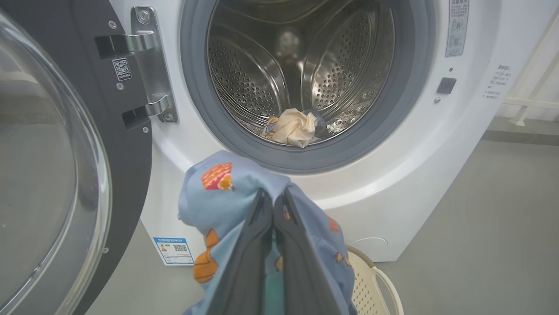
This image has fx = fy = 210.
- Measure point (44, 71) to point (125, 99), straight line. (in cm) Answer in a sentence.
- The direct distance between point (44, 71) and point (125, 99) works out to 7.2 cm.
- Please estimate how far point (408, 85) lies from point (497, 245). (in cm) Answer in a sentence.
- A string stretched from point (408, 85) to point (497, 245) would measure 68.1 cm.
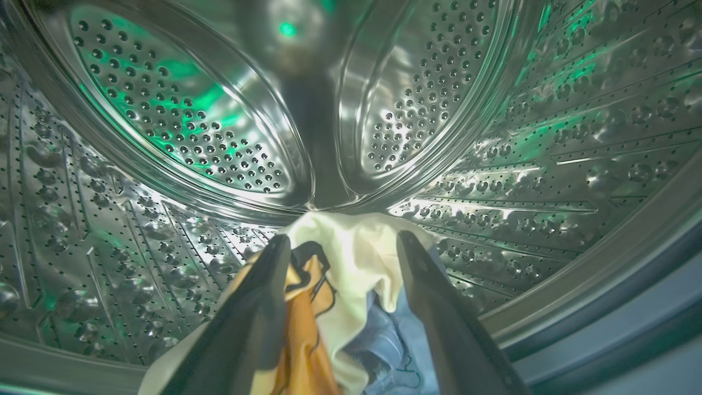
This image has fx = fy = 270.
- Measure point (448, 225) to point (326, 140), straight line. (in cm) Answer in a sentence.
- The direct distance between point (448, 225) and point (326, 140) works out to 18.1 cm.
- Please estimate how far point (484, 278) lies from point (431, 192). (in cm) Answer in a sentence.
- A string stretched from point (484, 278) to point (431, 192) would measure 13.5 cm.
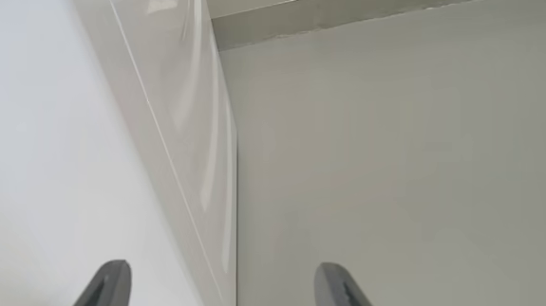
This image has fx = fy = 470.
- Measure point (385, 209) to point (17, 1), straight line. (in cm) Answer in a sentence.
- The direct distance between point (385, 209) and point (17, 1) works out to 46.8 cm.
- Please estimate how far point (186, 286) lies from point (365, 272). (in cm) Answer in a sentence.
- A string stretched from point (186, 286) to point (365, 272) would measure 24.7 cm.
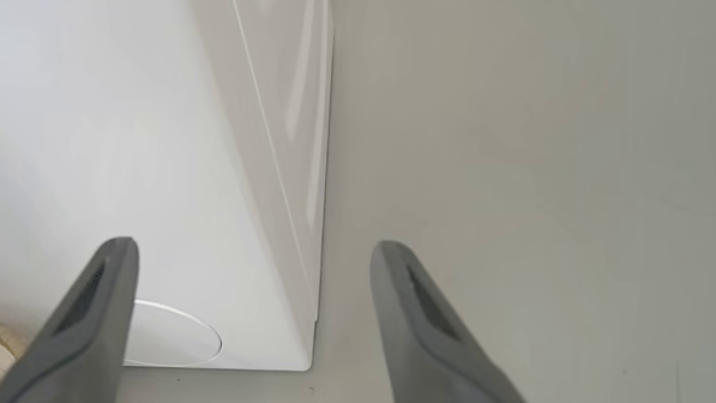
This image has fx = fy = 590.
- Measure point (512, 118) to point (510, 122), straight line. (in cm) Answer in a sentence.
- The direct distance between point (512, 118) and point (510, 122) works out to 0.6 cm.
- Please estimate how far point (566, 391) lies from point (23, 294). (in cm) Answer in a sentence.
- A string stretched from point (566, 391) to point (23, 294) would measure 33.7 cm.
